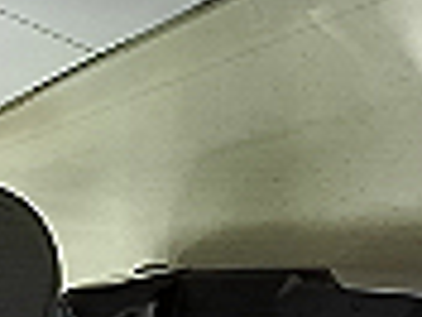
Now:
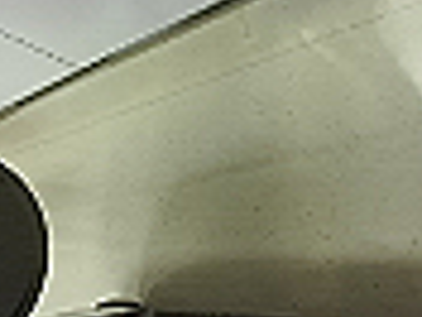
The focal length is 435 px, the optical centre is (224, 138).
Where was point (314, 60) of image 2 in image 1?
[324, 39]
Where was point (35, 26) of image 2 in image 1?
[60, 15]
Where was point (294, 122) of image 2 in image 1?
[308, 97]
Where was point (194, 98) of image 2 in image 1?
[210, 78]
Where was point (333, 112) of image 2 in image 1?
[343, 87]
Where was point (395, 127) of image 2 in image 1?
[401, 98]
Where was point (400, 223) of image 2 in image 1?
[408, 184]
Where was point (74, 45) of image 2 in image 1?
[95, 32]
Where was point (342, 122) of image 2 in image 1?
[353, 95]
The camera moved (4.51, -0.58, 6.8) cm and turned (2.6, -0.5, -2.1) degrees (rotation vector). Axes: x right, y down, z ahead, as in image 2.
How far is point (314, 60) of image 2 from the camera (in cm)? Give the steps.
In image 1: (324, 39)
Lens distortion: small
Without the rotation = (324, 39) rotated by (-2.6, 0.5, 2.1) degrees = (330, 63)
Parallax in x = 330 - 314 = 16 px
Pixels from centre = 330 - 224 = 106 px
Depth = (focal length * move right - pixels from centre * move ahead) / parallax = (435 * 4.51 - 106 * 6.8) / 16 = (1961.85 - 720.8) / 16 = 1241.05 / 16 = 77.6 cm
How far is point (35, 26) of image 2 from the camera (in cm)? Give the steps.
In image 1: (60, 15)
Lens distortion: small
Without the rotation = (60, 15) rotated by (-2.6, 0.5, 2.1) degrees = (70, 31)
Parallax in x = 70 - 35 = 35 px
Pixels from centre = 70 - 224 = -154 px
Depth = (focal length * move right - pixels from centre * move ahead) / parallax = (435 * 4.51 - (-154) * 6.8) / 35 = (1961.85 - (-1047.2)) / 35 = 3009.05 / 35 = 86.0 cm
